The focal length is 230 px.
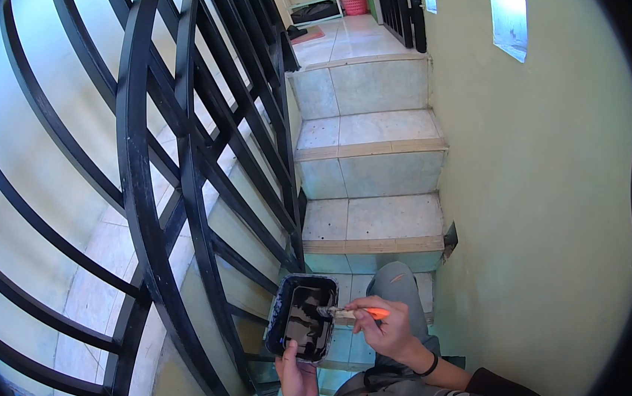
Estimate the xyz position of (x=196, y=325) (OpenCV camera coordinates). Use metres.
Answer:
(-0.235, 0.261, 0.364)

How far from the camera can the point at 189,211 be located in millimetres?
364

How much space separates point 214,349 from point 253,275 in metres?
0.217

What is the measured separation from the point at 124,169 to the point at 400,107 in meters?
1.000

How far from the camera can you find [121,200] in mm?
236

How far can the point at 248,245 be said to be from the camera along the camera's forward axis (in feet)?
1.904

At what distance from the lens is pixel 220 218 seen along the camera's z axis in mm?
479

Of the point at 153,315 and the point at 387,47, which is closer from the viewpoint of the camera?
the point at 153,315

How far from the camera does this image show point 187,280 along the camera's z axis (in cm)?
36.6

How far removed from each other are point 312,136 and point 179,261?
29.01 inches

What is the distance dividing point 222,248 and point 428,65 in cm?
95.0

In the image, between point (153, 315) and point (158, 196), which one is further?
point (158, 196)

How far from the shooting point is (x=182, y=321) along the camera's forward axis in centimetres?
28.9

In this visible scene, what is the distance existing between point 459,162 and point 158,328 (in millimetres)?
901

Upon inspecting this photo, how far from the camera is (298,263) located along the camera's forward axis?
789 mm

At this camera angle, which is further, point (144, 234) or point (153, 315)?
point (153, 315)

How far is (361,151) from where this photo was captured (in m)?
0.825

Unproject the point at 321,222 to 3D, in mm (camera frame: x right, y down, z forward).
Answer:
(24, 108, 1011)

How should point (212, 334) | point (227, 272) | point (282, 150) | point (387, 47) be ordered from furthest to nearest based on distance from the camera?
point (387, 47), point (282, 150), point (227, 272), point (212, 334)

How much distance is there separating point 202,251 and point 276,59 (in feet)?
2.137

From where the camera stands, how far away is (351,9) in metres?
1.654

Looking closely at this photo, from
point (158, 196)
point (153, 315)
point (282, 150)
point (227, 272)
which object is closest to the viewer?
point (153, 315)

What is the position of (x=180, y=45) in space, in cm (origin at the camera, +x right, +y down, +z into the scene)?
(-24.9, -28.6, 30.1)
